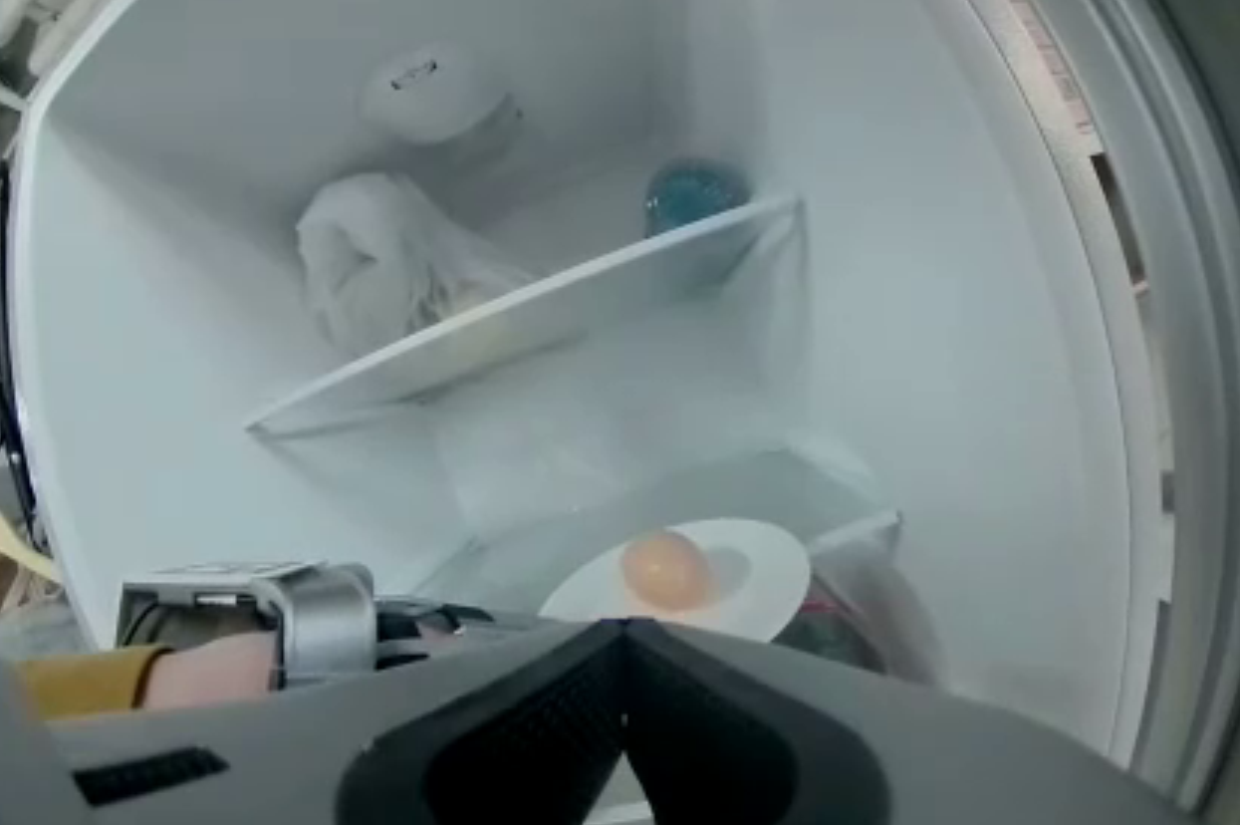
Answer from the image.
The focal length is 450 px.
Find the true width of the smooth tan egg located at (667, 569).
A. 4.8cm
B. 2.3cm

A

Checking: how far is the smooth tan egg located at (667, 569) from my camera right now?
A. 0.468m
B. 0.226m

B

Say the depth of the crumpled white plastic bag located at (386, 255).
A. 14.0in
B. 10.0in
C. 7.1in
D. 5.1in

A

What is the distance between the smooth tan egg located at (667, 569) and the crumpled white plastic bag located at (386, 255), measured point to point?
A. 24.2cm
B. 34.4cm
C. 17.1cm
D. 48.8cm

B

